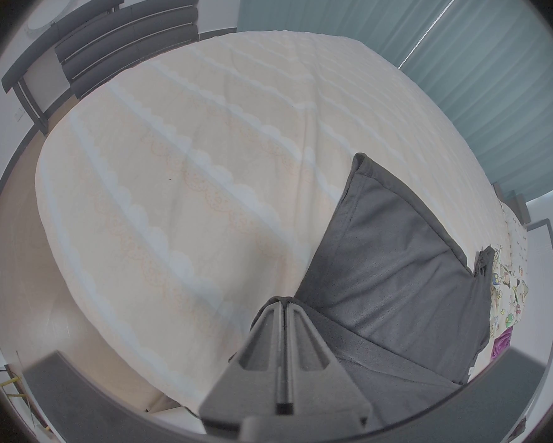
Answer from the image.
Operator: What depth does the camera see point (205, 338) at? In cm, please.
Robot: 9.9 centimeters.
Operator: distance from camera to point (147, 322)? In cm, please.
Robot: 9.2 centimeters.
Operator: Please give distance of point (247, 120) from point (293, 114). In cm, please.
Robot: 6.3 centimeters.
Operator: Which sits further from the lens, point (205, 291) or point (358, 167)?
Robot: Point (358, 167).
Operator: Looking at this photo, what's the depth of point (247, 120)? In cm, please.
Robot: 17.0 centimeters.
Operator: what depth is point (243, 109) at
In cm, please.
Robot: 17.5 centimeters.
